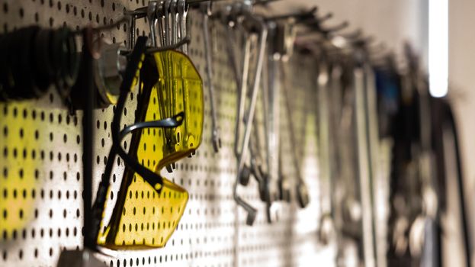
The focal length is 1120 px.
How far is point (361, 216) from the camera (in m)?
1.491
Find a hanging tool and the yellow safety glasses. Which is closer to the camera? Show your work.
Hanging tool: at (249, 118), depth: about 111.6 cm
Yellow safety glasses: at (158, 152), depth: about 95.1 cm
Comparison: 95.1 < 111.6
Answer: yellow safety glasses
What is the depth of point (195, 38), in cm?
116.9
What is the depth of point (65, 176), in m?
0.961
